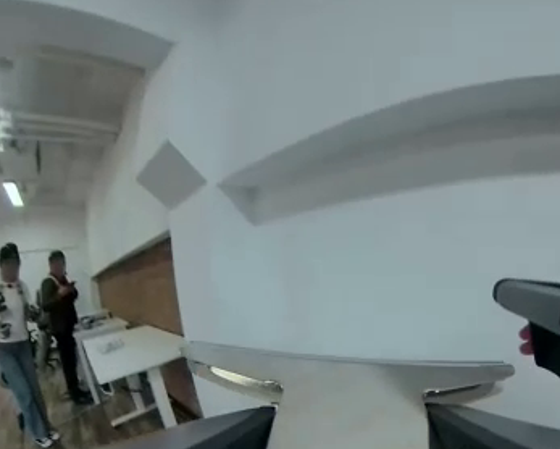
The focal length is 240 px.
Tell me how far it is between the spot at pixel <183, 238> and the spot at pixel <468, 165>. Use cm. 101 centimetres
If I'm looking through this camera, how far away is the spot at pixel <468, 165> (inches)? 18 inches
